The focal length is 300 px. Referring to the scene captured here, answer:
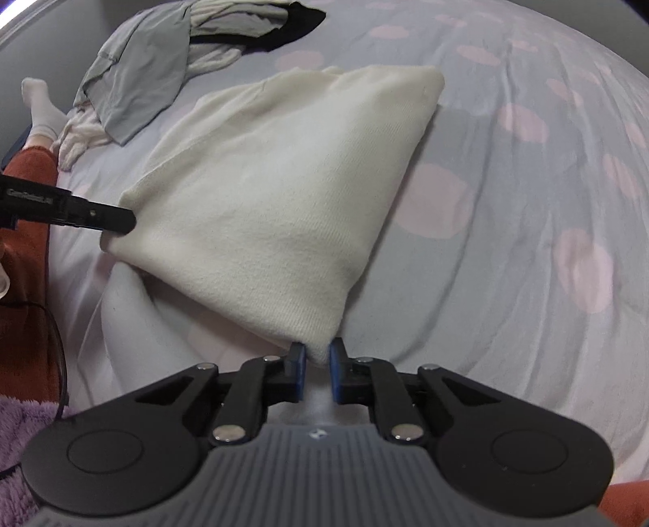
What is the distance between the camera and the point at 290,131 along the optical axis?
0.187 m

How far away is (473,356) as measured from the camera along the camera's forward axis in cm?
15.6

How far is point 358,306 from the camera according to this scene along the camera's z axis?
0.179 meters

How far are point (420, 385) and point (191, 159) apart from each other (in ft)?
0.639

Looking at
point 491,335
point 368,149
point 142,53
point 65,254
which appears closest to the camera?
point 491,335

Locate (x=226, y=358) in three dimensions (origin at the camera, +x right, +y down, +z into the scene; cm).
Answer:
(-5.6, 5.2, 17.3)

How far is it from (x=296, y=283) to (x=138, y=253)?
0.113 metres

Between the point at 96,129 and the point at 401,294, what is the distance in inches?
17.77

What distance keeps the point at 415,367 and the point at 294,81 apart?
0.253m

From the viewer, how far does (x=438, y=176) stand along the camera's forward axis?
0.692ft

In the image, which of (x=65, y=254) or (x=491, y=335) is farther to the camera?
(x=65, y=254)

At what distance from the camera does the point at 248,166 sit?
17.8 centimetres

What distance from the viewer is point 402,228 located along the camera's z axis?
7.72 inches

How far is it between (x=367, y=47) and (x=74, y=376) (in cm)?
52.0

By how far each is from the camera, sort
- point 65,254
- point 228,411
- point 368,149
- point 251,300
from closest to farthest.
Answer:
point 228,411, point 251,300, point 368,149, point 65,254

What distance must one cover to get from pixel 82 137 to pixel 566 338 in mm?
602

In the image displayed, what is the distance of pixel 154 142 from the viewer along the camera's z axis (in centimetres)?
29.7

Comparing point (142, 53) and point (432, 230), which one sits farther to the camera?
point (142, 53)

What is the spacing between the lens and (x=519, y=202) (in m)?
0.192

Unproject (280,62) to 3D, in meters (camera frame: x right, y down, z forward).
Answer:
(-0.053, -0.293, 0.346)

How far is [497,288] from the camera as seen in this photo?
17.0 cm

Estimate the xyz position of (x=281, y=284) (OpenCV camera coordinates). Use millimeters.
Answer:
(-17, 6, 139)

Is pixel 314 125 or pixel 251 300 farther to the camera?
pixel 314 125
